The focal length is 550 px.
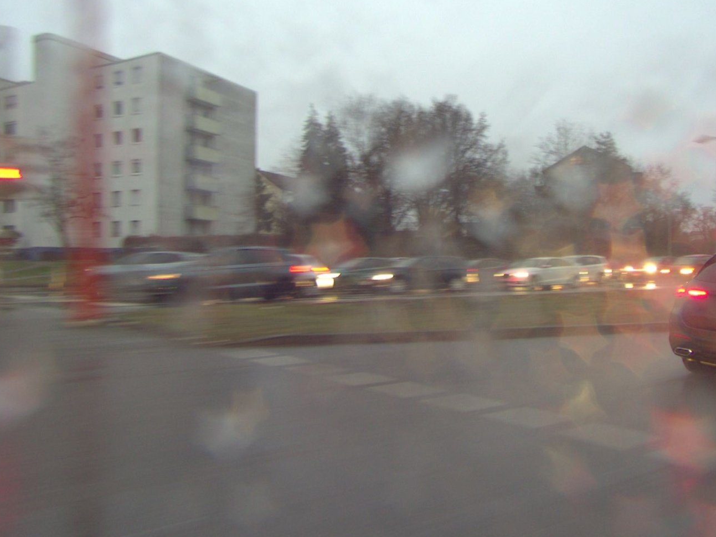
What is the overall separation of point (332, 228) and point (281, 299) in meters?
30.3

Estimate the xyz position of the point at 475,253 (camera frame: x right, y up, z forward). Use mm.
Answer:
(9954, 1251, 45932)

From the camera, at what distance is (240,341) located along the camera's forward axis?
8463mm

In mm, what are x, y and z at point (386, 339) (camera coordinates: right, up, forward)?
(461, -1102, 8882)

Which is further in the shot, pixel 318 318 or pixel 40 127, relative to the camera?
pixel 40 127

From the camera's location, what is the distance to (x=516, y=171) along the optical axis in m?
44.5

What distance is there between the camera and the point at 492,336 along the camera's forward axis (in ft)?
29.7

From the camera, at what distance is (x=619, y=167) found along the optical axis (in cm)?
5927

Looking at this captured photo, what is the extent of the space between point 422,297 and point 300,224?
92.8 ft

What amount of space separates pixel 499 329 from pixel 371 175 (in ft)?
102

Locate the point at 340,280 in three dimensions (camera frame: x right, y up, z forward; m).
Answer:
(-0.74, -0.50, 22.79)

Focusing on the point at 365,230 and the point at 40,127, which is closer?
the point at 365,230

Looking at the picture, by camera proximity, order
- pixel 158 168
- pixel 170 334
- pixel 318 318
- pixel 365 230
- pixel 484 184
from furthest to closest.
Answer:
pixel 158 168, pixel 484 184, pixel 365 230, pixel 318 318, pixel 170 334

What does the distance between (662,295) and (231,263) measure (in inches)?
271

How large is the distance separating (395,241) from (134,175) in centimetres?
2624

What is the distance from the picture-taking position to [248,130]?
60.6 meters

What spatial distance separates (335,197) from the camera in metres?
40.5

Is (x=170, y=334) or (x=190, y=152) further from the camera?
(x=190, y=152)

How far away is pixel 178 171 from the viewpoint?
52025mm

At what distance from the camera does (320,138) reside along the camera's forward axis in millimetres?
36698

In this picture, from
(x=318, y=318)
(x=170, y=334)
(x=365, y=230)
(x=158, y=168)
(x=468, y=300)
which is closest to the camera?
(x=170, y=334)

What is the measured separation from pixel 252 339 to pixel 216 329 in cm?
74

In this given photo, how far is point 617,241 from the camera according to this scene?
187 feet
